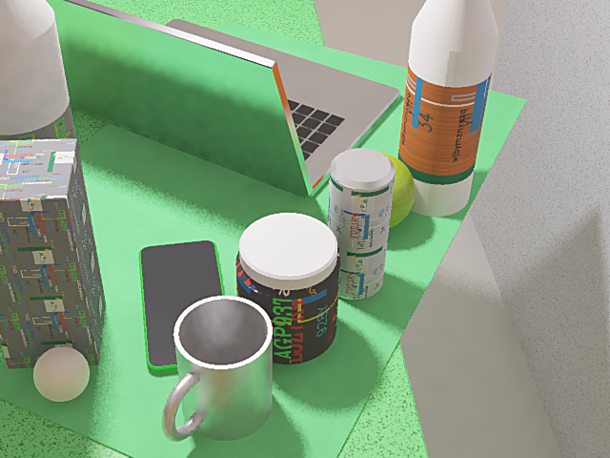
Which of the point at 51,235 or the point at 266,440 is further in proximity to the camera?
the point at 266,440

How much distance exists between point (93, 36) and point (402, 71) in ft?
1.323

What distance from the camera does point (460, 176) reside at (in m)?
0.883

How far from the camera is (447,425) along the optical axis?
1456mm

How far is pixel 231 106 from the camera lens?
83.8 cm

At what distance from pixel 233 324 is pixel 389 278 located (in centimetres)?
18.4

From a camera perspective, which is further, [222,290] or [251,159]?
[251,159]

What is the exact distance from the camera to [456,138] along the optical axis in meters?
0.848

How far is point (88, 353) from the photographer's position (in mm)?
748

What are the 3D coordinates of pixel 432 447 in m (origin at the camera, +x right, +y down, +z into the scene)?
(0.197, 0.337, 1.425)

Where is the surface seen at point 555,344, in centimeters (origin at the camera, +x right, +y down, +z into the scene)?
(38.6, 17.8, 141.9)

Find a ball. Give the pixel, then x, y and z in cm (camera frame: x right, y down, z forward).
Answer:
(61, 374), at (-18.6, 11.1, 70.3)

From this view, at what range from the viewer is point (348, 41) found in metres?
2.339

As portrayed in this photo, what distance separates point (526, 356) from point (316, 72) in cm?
71.6

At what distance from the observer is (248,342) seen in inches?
28.63

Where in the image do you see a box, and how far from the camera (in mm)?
(47, 254), 674 mm

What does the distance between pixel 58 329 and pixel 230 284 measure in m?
0.167

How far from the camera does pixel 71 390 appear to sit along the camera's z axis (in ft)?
2.326

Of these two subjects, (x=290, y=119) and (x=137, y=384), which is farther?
(x=290, y=119)
